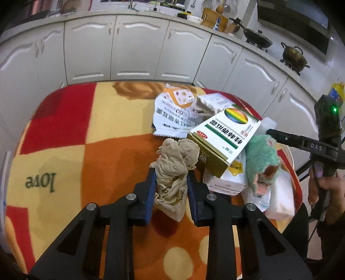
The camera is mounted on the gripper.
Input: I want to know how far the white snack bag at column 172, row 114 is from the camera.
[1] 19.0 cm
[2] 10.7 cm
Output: 1
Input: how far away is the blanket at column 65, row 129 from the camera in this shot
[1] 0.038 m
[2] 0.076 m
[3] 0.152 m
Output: 3
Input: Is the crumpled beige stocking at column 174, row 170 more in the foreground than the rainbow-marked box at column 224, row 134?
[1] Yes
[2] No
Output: 1
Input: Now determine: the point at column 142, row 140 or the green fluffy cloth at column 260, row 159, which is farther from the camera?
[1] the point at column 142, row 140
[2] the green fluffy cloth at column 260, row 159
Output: 1
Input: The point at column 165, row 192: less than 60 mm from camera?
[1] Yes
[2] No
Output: 2
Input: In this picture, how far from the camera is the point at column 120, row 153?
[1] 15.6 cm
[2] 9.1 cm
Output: 1
